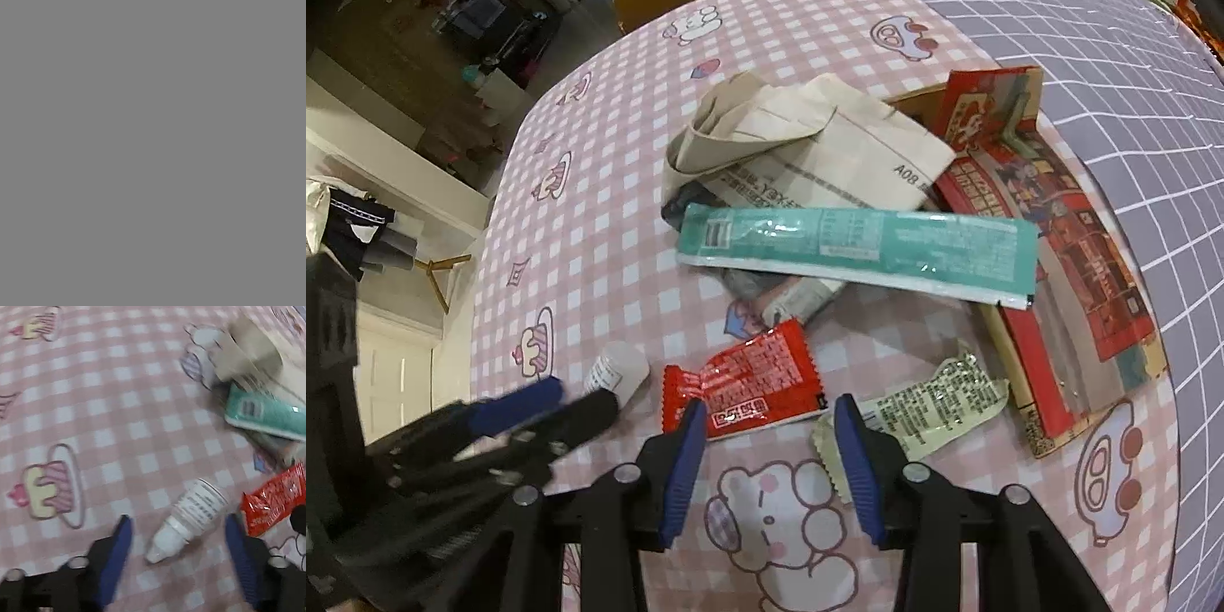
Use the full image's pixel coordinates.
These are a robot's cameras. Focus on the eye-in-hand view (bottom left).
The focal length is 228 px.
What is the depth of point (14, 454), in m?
0.123
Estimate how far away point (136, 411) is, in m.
0.154
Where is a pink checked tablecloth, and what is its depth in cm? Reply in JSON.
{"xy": [67, 382], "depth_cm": 14.5}
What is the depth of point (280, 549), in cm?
15.6
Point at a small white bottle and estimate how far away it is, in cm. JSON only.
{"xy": [192, 518], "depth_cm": 13.3}
